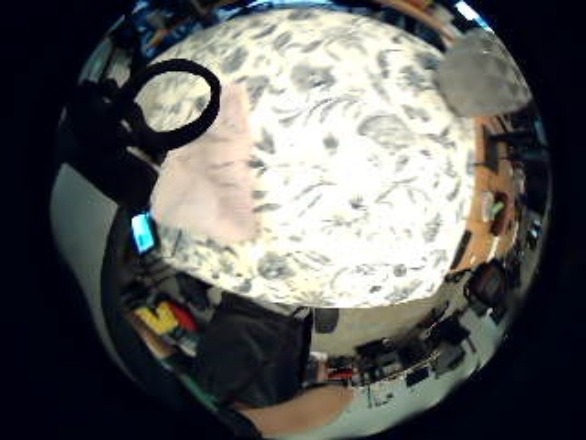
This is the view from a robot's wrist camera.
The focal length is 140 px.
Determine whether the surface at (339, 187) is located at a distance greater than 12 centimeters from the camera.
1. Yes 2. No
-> 1.
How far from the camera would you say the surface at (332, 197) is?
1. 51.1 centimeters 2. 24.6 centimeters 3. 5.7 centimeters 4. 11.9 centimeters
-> 2.
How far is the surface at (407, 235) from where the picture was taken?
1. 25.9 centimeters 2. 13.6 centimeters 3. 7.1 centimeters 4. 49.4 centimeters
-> 1.
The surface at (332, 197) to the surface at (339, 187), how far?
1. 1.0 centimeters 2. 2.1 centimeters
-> 2.
